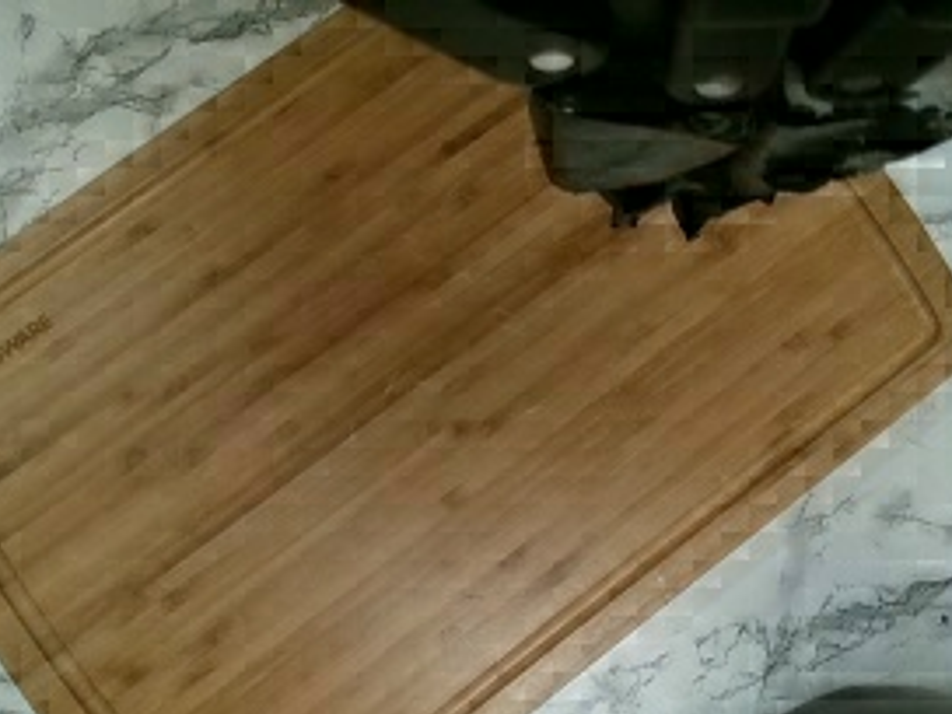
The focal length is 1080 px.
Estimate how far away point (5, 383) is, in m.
0.464
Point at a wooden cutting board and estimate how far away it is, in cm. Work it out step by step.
Position in the image: (414, 456)
Edges: (215, 101), (607, 647)
Apparent size = sqrt((607 - 215)^2 + (647 - 101)^2) = 672 px
True size: about 29.3 cm
Distance from the camera = focal length * true size / apparent size = 1080 * 29.3 / 672 = 47.1 cm
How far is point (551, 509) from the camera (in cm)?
45.0
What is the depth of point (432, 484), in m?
0.451
